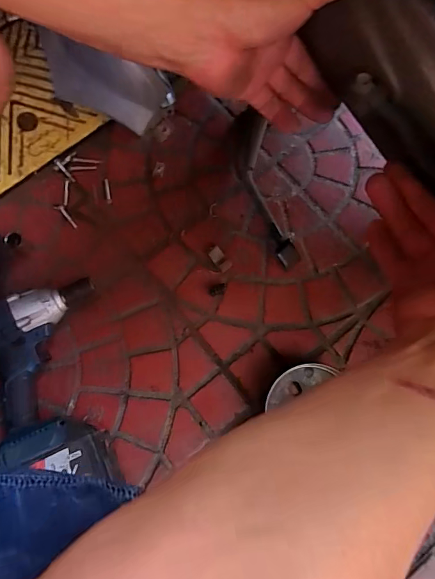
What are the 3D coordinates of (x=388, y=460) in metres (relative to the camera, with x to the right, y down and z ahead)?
(0.070, 0.070, 0.168)

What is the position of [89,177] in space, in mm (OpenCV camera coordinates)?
(-186, -163, 598)

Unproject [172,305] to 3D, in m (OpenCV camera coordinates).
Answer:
(-0.061, 0.022, 0.561)

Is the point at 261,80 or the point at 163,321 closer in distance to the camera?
the point at 261,80

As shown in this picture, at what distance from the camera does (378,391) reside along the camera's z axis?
0.192m

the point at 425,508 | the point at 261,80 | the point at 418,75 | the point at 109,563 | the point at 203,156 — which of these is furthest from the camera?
the point at 203,156

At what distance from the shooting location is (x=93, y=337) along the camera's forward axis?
55.1 centimetres

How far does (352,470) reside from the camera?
16.3cm

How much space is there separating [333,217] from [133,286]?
30.1cm

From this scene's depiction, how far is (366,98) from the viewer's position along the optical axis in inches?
12.19

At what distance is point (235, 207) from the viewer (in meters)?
0.596

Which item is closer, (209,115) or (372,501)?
(372,501)

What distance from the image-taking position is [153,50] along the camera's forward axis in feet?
0.859

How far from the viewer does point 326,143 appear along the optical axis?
0.620 meters

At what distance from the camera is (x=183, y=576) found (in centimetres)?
13.3

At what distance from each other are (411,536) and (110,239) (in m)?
0.506

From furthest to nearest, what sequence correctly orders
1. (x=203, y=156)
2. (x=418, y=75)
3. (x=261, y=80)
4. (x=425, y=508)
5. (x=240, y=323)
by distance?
(x=203, y=156), (x=240, y=323), (x=261, y=80), (x=418, y=75), (x=425, y=508)

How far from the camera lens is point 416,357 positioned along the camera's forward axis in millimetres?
209

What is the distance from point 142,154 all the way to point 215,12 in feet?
1.200

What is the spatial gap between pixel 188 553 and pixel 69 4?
0.272m

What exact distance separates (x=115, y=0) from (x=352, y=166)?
46.1cm

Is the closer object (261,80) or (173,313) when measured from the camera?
(261,80)

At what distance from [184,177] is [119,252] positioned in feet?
0.476
